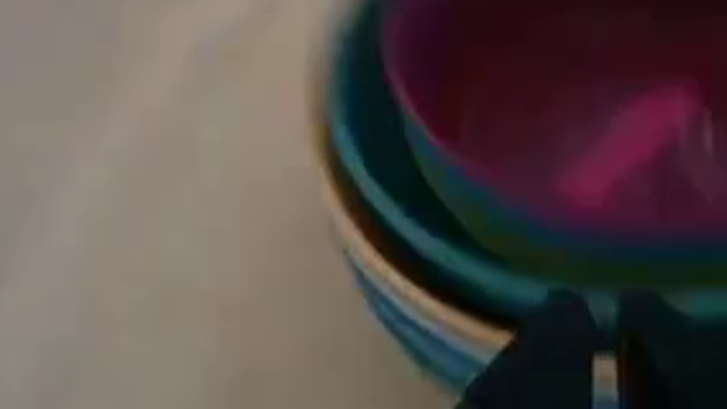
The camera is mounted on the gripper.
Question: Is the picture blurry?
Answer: Yes, it's quite blurry.

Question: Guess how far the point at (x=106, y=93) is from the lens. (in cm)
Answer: 37.0cm

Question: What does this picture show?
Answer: It shows a stack of nested, colorful bowls on a pale beige surface, with a dark gripper at the bottom edge.

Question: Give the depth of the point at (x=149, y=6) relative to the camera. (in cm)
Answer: 39.5cm

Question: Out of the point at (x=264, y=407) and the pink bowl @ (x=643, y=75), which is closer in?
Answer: the pink bowl @ (x=643, y=75)

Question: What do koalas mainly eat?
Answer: Koalas mainly eat eucalyptus leaves.

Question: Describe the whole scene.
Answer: Several bowls are nested inside one another on the right, with a deep pink interior on top and teal, tan and blue ones below. They rest on a plain beige surface that fills the left side. Dark gripper fingers reach in from the bottom right, and the lighting is dim.

